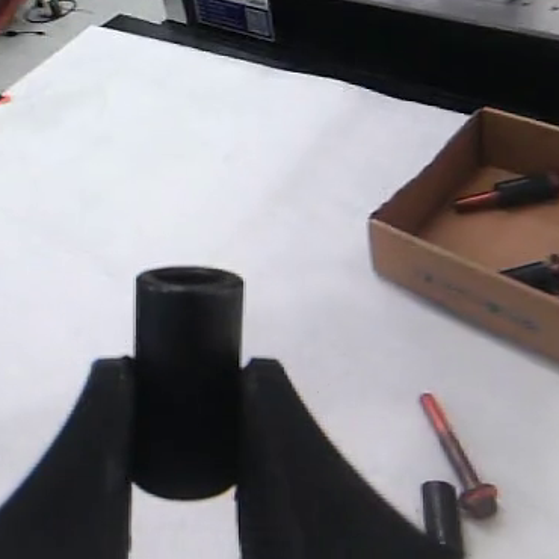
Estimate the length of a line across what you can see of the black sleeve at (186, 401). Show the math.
Actual size ≈ 3.4 cm
Endpoints: (184, 500), (189, 266)
Size in the image = √((189 − 184)² + (500 − 266)²) = 234 px
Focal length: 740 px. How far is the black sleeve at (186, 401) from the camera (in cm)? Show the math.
Depth = focal length × actual size ÷ size in the image = 740 × 3.4 ÷ 234 = 10.8 cm
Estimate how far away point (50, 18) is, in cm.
212.7
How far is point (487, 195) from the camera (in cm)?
50.8
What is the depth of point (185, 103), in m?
0.69
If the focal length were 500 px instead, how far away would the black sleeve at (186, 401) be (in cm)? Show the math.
Depth = focal length × actual size ÷ size in the image = 500 × 3.4 ÷ 234 = 7.3 cm
